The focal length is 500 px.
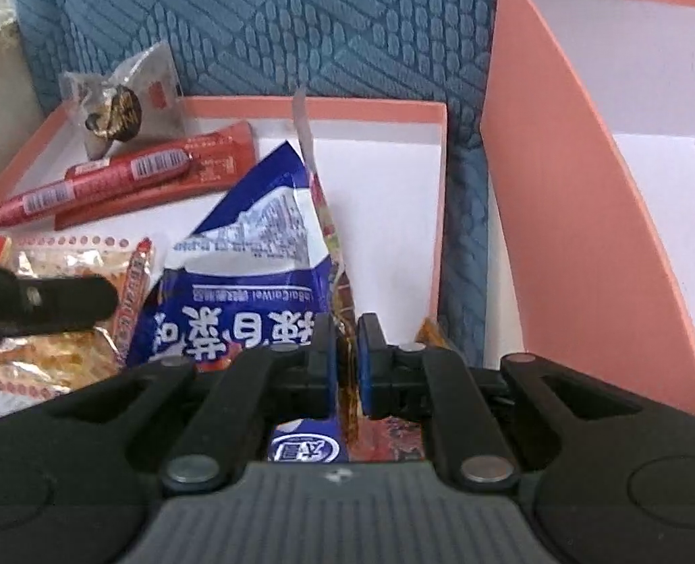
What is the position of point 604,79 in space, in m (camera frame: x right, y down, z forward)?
(0.154, -0.114, 0.249)

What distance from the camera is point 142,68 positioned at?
28.2 cm

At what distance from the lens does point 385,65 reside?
0.888ft

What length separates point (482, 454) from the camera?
62 millimetres

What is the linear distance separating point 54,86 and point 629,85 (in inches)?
15.83

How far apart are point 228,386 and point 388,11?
0.238m

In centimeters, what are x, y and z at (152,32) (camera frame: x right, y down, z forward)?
(-12.5, -15.5, 27.0)

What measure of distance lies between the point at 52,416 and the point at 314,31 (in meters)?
0.253

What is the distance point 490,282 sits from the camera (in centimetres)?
25.4

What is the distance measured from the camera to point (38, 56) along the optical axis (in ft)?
0.952

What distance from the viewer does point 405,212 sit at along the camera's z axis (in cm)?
28.1

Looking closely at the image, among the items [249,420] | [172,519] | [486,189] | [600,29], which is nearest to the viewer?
[172,519]

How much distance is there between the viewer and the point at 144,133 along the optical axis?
0.307 metres

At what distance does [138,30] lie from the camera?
0.885 feet

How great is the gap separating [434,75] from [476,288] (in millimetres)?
128

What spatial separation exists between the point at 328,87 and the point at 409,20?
6.6 cm

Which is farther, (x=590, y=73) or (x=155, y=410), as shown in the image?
(x=590, y=73)

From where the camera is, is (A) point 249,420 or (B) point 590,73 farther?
(B) point 590,73

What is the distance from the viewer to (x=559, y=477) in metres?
0.056

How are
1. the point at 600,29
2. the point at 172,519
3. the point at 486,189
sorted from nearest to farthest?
1. the point at 172,519
2. the point at 600,29
3. the point at 486,189

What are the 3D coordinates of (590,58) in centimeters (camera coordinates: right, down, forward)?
(14.0, -12.2, 23.9)

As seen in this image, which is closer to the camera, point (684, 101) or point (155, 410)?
point (155, 410)

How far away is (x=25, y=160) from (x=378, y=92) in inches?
10.75
